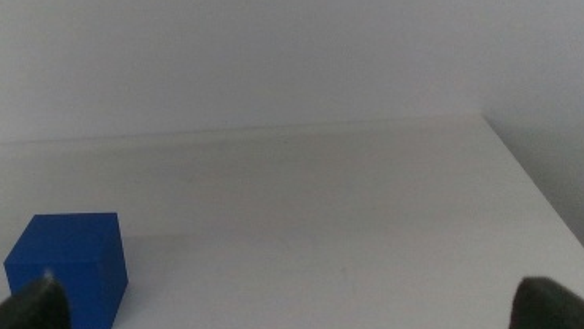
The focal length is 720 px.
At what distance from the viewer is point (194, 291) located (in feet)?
1.451

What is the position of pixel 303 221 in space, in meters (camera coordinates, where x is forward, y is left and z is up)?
(0.512, -0.008, -0.040)

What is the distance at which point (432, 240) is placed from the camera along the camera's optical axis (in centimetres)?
49.2

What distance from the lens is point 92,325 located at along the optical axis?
0.404 m

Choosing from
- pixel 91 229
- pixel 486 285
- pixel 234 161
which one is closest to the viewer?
pixel 91 229

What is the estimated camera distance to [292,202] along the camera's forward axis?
0.537 metres

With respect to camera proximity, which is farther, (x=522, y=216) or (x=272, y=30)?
(x=272, y=30)

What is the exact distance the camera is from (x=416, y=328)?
1.363 feet

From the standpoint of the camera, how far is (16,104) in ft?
2.101

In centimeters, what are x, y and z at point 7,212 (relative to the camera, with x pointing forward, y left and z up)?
(53.1, 21.4, -3.6)

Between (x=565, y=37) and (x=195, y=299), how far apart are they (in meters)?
0.419

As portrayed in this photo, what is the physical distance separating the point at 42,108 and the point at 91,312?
0.989ft

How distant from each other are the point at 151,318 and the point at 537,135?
0.435 meters

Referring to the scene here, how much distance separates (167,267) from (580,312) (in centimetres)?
38.2

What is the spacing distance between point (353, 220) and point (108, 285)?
186 millimetres

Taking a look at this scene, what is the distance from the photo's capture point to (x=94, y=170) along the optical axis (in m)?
0.592

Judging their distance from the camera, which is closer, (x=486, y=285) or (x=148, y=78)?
(x=486, y=285)

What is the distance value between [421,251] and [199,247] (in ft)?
0.484

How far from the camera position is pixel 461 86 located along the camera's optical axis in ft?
2.187

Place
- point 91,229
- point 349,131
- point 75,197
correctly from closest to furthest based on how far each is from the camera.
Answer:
1. point 91,229
2. point 75,197
3. point 349,131

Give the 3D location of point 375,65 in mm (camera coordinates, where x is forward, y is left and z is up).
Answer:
(650, -75, 89)

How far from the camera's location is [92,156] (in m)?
0.614

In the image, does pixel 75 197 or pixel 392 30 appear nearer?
pixel 75 197
